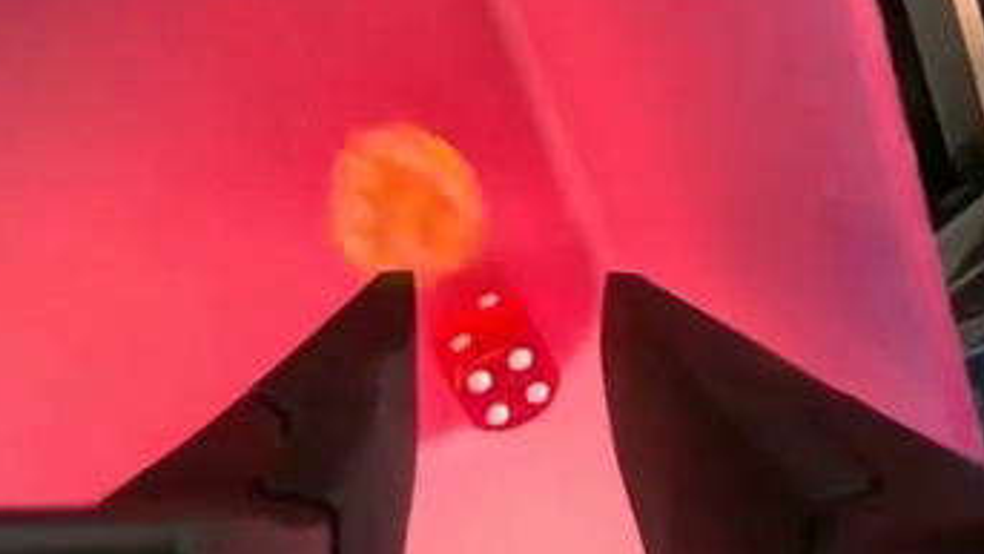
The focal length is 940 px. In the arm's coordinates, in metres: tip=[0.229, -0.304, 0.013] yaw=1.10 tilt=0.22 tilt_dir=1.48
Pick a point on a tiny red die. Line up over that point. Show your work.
Tiny red die: at (494, 360)
Where the gripper would land: (490, 268)
Gap right in the image ≈ 0.000 m
Gap up in the image ≈ -0.011 m
Image right, in the arm's axes = (cos(yaw), sin(yaw)) = (cos(1.10), sin(1.10)) = (0.454, 0.891)
Image up, in the arm's axes = (-sin(yaw), cos(yaw)) = (-0.891, 0.454)
Move = gap right × image right + gap up × image up = 0.000 × (0.454, 0.891) + (-0.011) × (-0.891, 0.454) = (0.010, -0.005) m
New position = tip + move = (0.229, -0.304) + (0.010, -0.005) = (0.239, -0.309) m
Distance to move = √(0.010² + (-0.005)²) = 0.011 m
Lined up before moving (within 0.02 m)? 0.011 < 0.02, so yes
